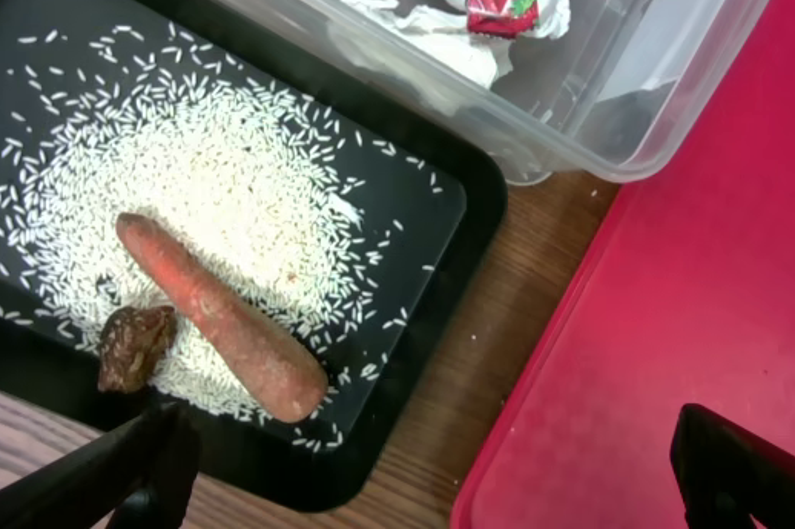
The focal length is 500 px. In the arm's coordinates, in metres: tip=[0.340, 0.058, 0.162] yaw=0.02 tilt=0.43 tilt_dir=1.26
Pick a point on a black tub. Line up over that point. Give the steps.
Black tub: at (465, 207)
Going straight down, the gripper lands at: (386, 302)
Offset right in the picture: about 0.041 m
Offset up in the picture: about 0.050 m
Picture right, in the arm's axes = (cos(yaw), sin(yaw)) = (cos(0.02), sin(0.02)) = (1.000, 0.020)
Picture up, in the arm's axes = (-sin(yaw), cos(yaw)) = (-0.020, 1.000)
Move = offset right * picture right + offset up * picture up = 0.041 * (1.000, 0.020) + 0.050 * (-0.020, 1.000) = (0.040, 0.051) m
New position = tip + move = (0.340, 0.058) + (0.040, 0.051) = (0.380, 0.109) m
Distance to move = sqrt(0.040^2 + 0.051^2) = 0.065 m
Lined up before the move (within 0.02 m)? 0.065 >= 0.02, so no
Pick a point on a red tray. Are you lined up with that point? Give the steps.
Red tray: at (742, 284)
Going straight down, the gripper lands at: (386, 302)
Offset right in the picture: about 0.211 m
Offset up in the picture: about 0.008 m
Picture right, in the arm's axes = (cos(yaw), sin(yaw)) = (cos(0.02), sin(0.02)) = (1.000, 0.020)
Picture up, in the arm's axes = (-sin(yaw), cos(yaw)) = (-0.020, 1.000)
Move = offset right * picture right + offset up * picture up = 0.211 * (1.000, 0.020) + 0.008 * (-0.020, 1.000) = (0.211, 0.012) m
New position = tip + move = (0.340, 0.058) + (0.211, 0.012) = (0.551, 0.070) m
Distance to move = sqrt(0.211^2 + 0.012^2) = 0.211 m
Lined up (within 0.02 m)? 0.211 >= 0.02, so no
